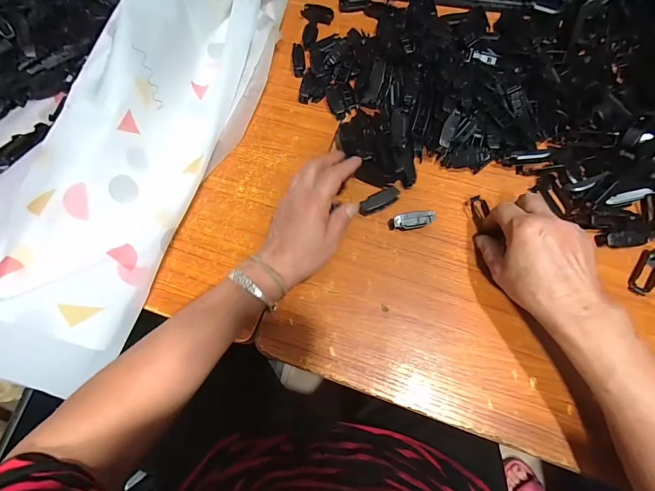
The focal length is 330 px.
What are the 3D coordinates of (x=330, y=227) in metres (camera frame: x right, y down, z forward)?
(0.003, -0.019, 0.339)

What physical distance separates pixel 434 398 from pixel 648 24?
0.569 meters

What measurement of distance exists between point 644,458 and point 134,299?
454 mm

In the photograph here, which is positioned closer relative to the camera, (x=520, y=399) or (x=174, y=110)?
(x=520, y=399)

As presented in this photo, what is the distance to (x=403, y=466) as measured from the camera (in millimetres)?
363

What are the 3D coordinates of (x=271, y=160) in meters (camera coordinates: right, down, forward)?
(-0.071, -0.109, 0.422)

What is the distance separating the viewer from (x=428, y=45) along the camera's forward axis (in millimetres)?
419

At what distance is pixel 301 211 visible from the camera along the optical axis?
325 mm

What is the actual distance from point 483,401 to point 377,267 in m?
0.166

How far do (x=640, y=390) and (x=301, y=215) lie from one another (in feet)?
0.975

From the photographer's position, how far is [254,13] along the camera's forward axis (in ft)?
1.539

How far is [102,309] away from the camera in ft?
1.074

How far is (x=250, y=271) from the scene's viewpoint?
315mm

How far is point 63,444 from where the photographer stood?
238mm

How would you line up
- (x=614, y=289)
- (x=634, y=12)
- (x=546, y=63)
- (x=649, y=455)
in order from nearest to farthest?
(x=649, y=455), (x=614, y=289), (x=546, y=63), (x=634, y=12)

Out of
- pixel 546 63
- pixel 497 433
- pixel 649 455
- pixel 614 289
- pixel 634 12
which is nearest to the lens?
pixel 649 455

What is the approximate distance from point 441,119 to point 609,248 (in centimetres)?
23.3

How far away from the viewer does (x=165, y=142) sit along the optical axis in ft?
1.343

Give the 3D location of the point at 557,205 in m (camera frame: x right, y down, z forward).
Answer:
(0.265, -0.046, 0.381)

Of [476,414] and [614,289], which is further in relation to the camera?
[614,289]

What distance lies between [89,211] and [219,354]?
8.12 inches

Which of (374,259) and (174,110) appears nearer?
(374,259)

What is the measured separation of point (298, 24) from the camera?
19.47 inches
